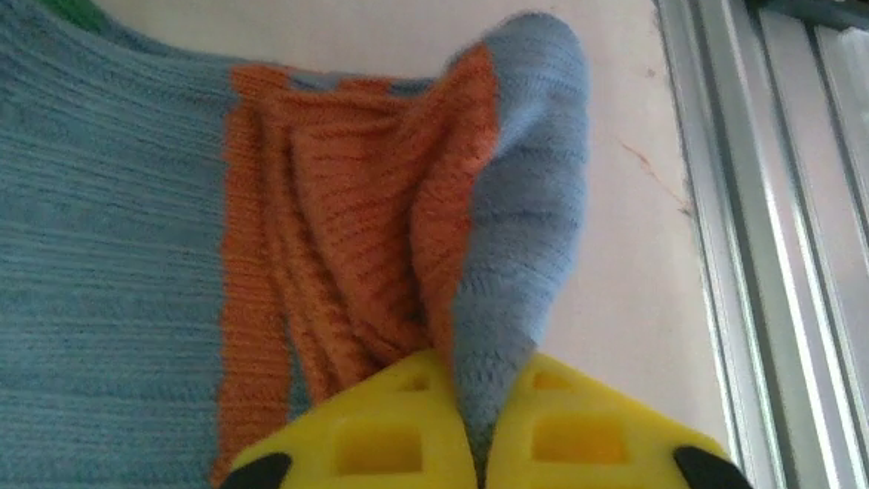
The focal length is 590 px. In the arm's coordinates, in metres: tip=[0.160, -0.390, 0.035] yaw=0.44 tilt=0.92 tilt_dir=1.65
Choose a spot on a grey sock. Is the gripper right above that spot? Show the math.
Grey sock: pixel (132, 264)
Going straight down, the gripper lands at: (443, 392)
Gap right in the picture ≈ -0.055 m
Gap up in the picture ≈ 0.018 m
Picture right, in the arm's axes = (cos(yaw), sin(yaw)) = (cos(0.44), sin(0.44)) = (0.905, 0.426)
Picture up, in the arm's axes = (-sin(yaw), cos(yaw)) = (-0.426, 0.905)
Move = gap right · picture right + gap up · picture up = -0.055 · (0.905, 0.426) + 0.018 · (-0.426, 0.905) = (-0.057, -0.007) m
Target = tip + move = (0.160, -0.390) + (-0.057, -0.007) = (0.103, -0.397) m
Distance to move = √((-0.057)² + (-0.007)²) = 0.057 m
Lined up (within 0.02 m)? 0.057 ≥ 0.02, so no
